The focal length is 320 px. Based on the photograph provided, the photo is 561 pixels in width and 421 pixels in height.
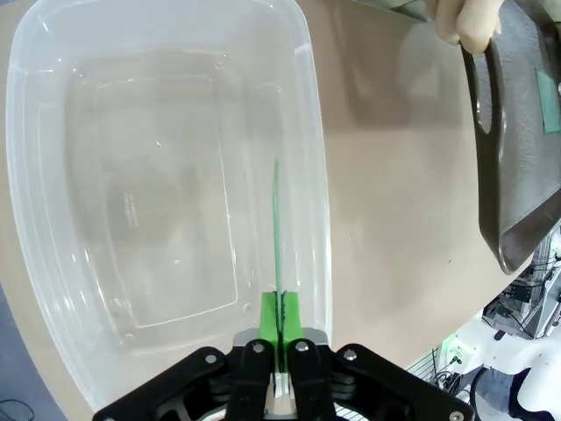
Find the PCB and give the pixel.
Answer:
(277,233)

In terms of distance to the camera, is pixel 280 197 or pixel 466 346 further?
pixel 466 346

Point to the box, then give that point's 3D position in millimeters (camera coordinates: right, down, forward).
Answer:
(53, 263), at (-206, 44, 231)

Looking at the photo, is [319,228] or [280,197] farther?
[280,197]

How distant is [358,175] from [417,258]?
0.185m

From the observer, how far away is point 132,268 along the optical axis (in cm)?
27.0

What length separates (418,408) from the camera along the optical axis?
2.88 inches

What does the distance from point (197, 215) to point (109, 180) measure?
8.9cm

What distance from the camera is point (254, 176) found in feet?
1.021

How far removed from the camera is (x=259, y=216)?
0.321 meters

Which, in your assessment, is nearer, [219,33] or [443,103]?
[219,33]

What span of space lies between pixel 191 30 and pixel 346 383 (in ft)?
0.866

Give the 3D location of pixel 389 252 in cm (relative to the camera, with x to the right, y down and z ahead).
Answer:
(15.2, 5.2, 42.3)

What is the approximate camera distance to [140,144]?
0.256 metres

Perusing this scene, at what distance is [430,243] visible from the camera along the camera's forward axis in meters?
0.468

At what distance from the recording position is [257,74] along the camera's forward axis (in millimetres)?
270

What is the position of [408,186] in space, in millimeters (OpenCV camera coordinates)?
(178, -40, 419)

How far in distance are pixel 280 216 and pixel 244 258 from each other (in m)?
0.058

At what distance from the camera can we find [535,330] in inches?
54.51
